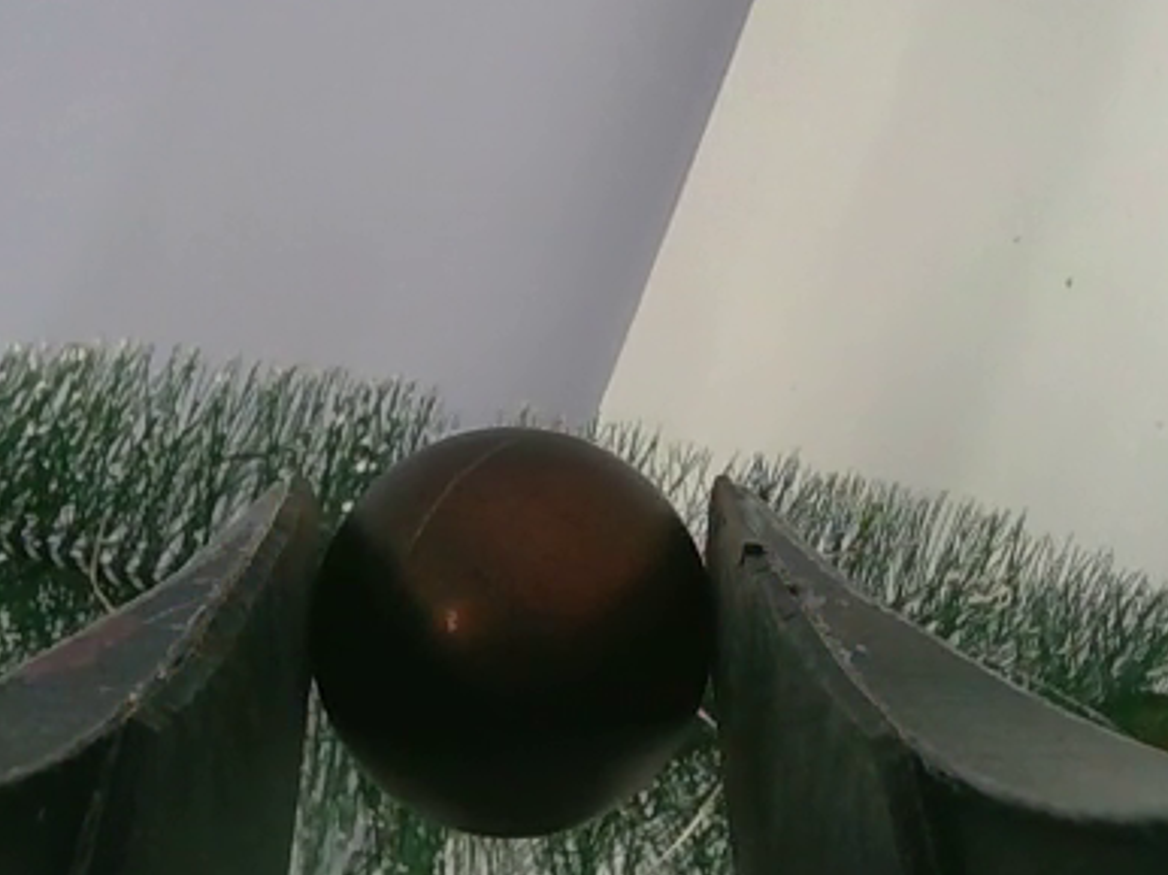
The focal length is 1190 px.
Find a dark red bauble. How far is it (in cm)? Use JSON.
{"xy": [509, 597], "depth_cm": 12.2}
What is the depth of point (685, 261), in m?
0.657
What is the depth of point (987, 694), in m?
0.085
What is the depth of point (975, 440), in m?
0.451
